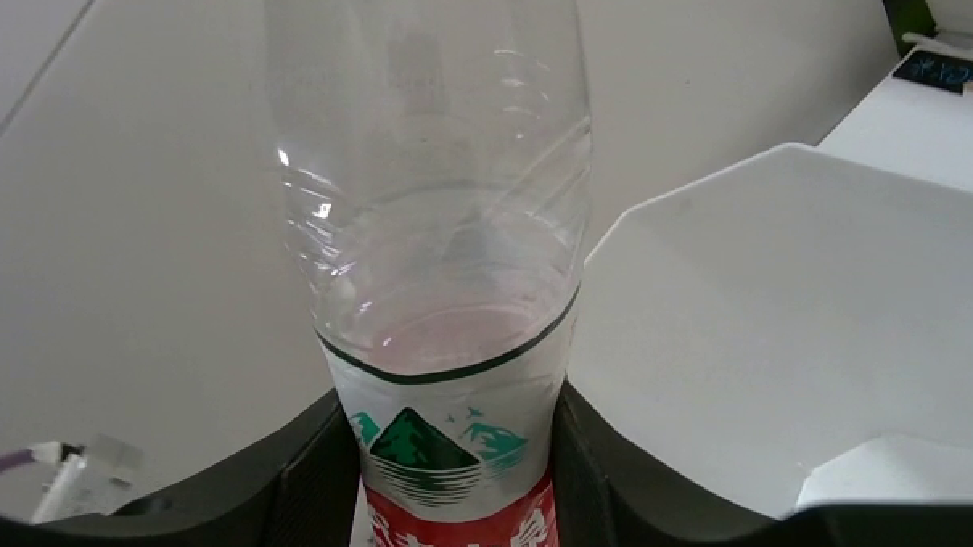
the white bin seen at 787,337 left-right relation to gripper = right
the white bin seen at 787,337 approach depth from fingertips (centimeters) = 14.9
